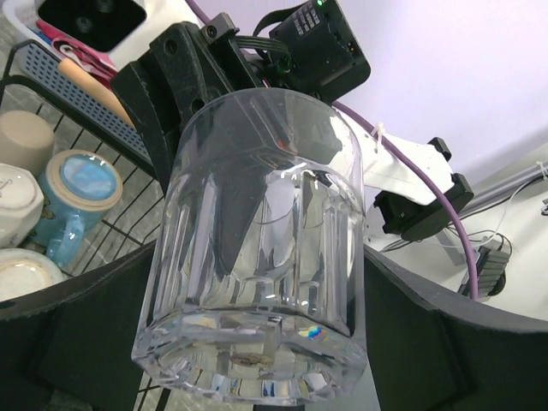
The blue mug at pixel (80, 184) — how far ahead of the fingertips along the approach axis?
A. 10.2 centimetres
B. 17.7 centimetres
B
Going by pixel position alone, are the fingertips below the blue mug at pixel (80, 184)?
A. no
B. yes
B
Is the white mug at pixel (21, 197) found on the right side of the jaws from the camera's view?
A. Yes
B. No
B
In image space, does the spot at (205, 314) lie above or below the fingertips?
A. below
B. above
A
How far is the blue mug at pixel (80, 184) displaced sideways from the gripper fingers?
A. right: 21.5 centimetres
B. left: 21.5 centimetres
B
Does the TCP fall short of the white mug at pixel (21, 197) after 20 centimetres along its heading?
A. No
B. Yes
A
